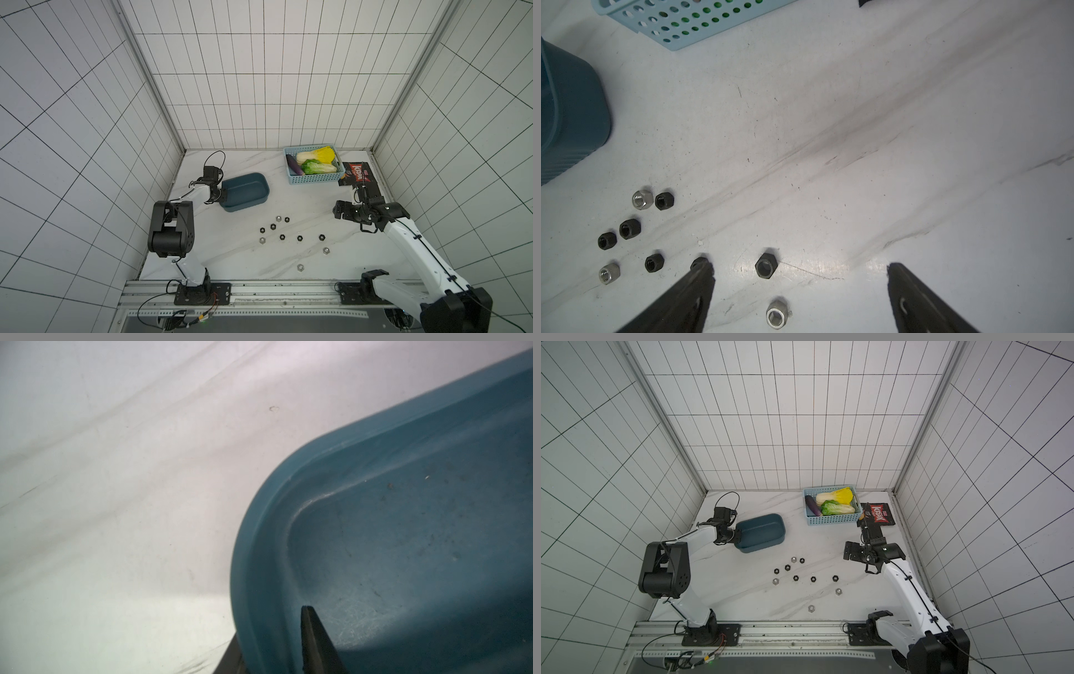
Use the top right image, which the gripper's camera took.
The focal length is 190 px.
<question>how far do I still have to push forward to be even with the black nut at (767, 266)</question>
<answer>9.4 centimeters</answer>
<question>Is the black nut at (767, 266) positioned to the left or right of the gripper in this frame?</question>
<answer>Left</answer>
